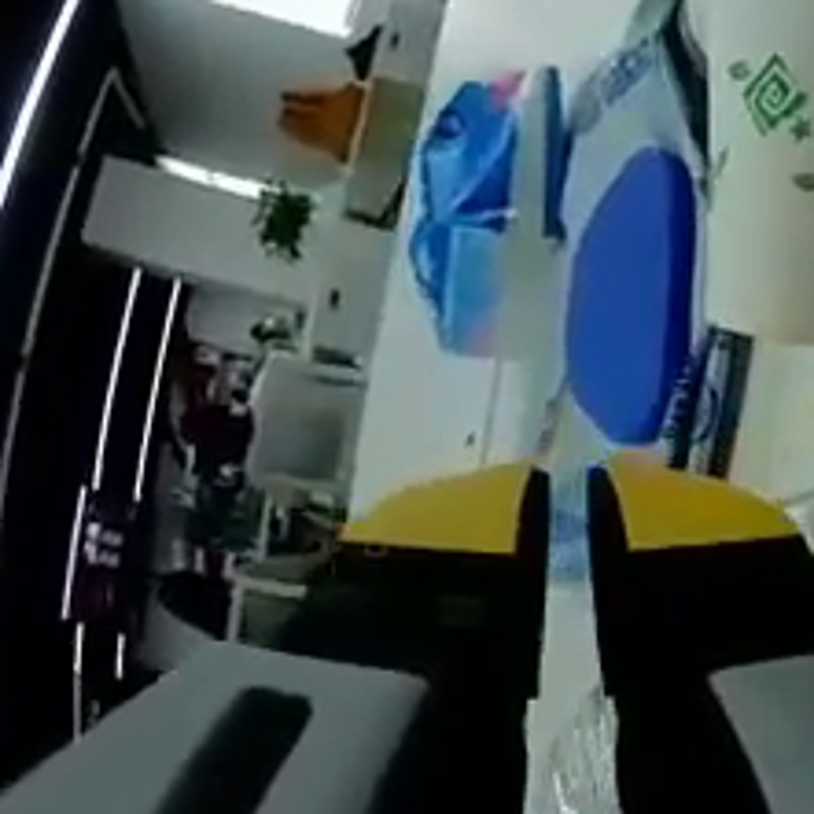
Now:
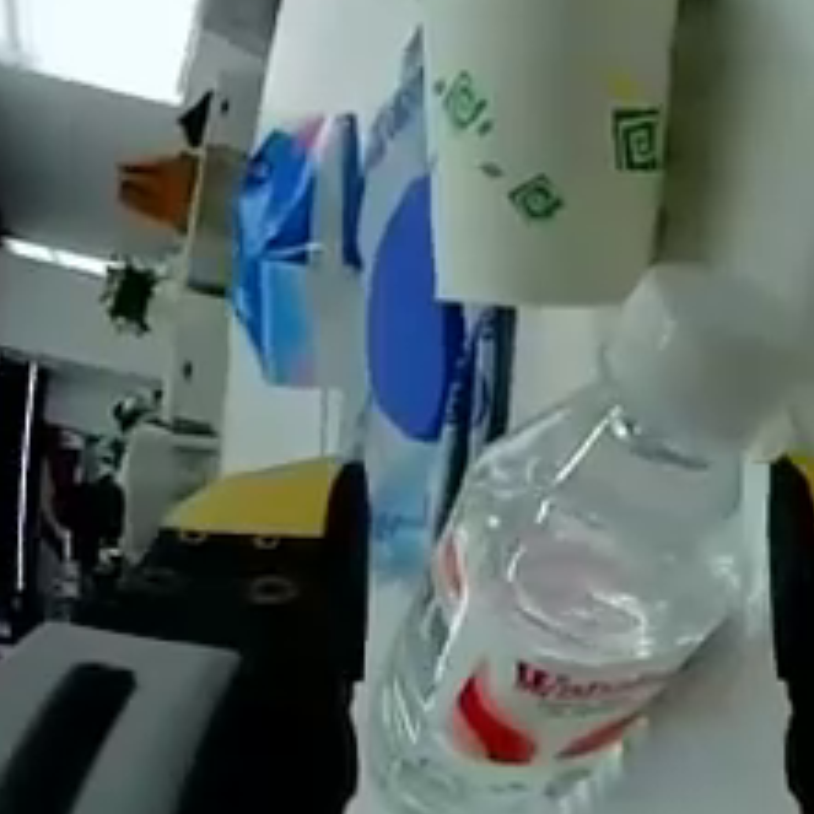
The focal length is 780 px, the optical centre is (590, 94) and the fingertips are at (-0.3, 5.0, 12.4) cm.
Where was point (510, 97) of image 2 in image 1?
out of view
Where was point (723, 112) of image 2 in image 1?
out of view
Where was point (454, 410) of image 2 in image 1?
[675, 421]
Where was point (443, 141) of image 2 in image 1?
[740, 138]
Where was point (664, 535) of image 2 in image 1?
out of view
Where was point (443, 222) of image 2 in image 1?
[730, 234]
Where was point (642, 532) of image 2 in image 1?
out of view
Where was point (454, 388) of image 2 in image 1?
[677, 396]
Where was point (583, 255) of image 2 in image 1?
out of view
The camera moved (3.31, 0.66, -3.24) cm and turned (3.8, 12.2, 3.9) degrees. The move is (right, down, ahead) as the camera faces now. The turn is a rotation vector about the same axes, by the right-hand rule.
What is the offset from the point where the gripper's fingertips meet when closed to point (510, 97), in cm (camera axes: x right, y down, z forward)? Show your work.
Match in image 1: out of view, so can't triangulate
Estimated depth ~ 17.4 cm
Right of the camera = (x - centre x) * depth / focal length = (510 - 590) * 17.4 / 780 = -1.8 cm
Down from the camera = (y - centre y) * depth / focal length = (97 - 94) * 17.4 / 780 = 0.1 cm
From the fingertips = (right, down, depth) - fingertips = (-1.8, 0.1, 17.4) - (-0.3, 5.0, 12.4) = (-1.5, -4.9, 5.0) cm
Would closing now pinch that exact spot? no
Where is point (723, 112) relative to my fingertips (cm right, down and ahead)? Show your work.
Match in image 1: out of view, so can't triangulate
Estimated depth ~ 20.0 cm
Right of the camera = (x - centre x) * depth / focal length = (723 - 590) * 20.0 / 780 = 3.4 cm
Down from the camera = (y - centre y) * depth / focal length = (112 - 94) * 20.0 / 780 = 0.5 cm
From the fingertips = (right, down, depth) - fingertips = (3.4, 0.5, 20.0) - (-0.3, 5.0, 12.4) = (3.7, -4.5, 7.6) cm
Would closing now pinch that exact spot? no
